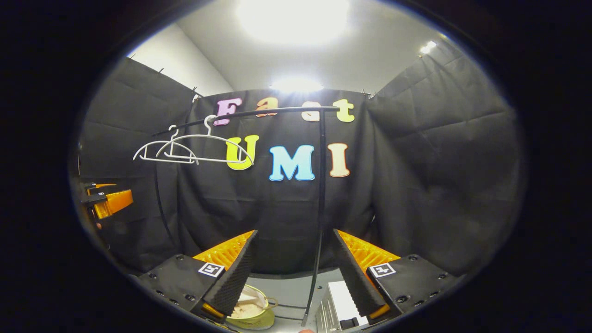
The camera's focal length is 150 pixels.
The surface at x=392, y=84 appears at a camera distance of 71.6 cm.
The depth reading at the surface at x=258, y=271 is 102.4 cm.
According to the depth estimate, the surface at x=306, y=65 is 200.2 cm from the camera.
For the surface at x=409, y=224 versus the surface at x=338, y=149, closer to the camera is the surface at x=409, y=224.
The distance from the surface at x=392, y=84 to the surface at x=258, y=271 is 205.3 cm.
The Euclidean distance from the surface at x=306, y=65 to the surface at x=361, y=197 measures 254.5 cm.
